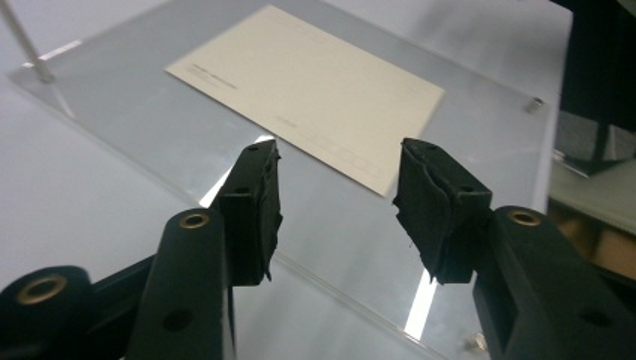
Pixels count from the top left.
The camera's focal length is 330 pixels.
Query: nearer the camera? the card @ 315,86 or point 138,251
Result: Point 138,251
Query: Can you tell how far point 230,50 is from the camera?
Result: About 0.268 metres
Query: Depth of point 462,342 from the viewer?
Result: About 0.164 metres
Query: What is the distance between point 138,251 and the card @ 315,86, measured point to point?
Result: About 0.171 metres
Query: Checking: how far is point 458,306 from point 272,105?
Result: About 0.177 metres
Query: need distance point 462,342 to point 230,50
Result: About 0.261 metres
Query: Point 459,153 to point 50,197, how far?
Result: About 0.262 metres
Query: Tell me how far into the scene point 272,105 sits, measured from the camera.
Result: About 0.239 metres
